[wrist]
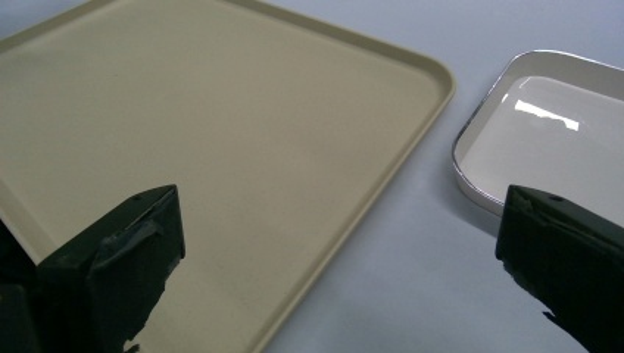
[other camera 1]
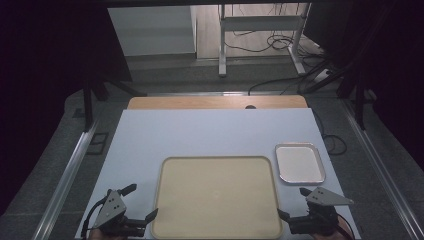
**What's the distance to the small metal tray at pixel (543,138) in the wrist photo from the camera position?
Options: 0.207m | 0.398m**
0.207m

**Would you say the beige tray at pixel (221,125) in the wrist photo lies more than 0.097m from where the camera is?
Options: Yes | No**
Yes

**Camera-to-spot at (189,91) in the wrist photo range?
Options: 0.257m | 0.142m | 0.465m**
0.257m

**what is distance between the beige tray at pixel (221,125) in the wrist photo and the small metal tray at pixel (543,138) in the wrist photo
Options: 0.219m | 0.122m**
0.219m

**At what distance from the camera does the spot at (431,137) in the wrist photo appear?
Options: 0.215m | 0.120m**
0.215m

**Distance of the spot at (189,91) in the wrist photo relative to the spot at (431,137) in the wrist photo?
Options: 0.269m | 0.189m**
0.189m

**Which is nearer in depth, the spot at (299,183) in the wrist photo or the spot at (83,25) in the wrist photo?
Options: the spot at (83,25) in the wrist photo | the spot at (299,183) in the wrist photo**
the spot at (299,183) in the wrist photo

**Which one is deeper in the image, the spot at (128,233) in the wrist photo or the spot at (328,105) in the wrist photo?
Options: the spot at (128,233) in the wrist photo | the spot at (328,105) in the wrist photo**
the spot at (328,105) in the wrist photo

